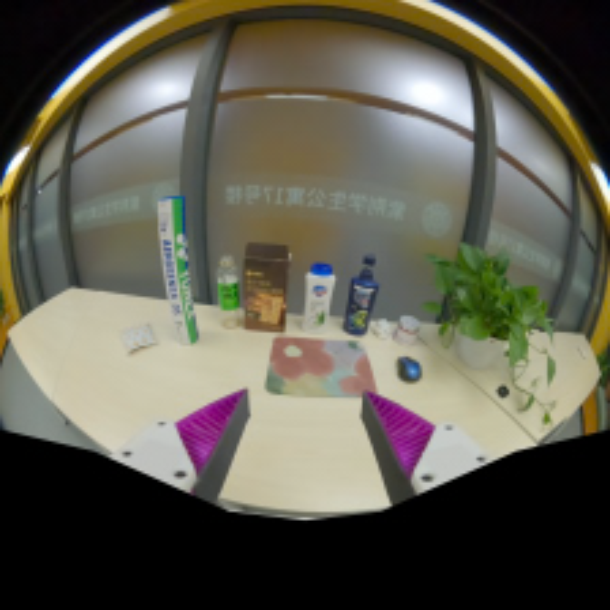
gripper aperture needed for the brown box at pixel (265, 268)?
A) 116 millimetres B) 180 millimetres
A)
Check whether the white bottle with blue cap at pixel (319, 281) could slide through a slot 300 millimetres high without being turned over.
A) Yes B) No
A)
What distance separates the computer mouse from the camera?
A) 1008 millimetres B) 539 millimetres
B)
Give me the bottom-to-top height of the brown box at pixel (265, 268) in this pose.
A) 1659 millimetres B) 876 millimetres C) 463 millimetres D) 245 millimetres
D)
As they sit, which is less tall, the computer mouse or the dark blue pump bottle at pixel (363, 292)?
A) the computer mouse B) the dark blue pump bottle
A)
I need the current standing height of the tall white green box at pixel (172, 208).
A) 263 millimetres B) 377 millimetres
B)
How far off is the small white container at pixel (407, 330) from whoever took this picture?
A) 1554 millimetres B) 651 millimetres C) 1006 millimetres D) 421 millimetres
B)
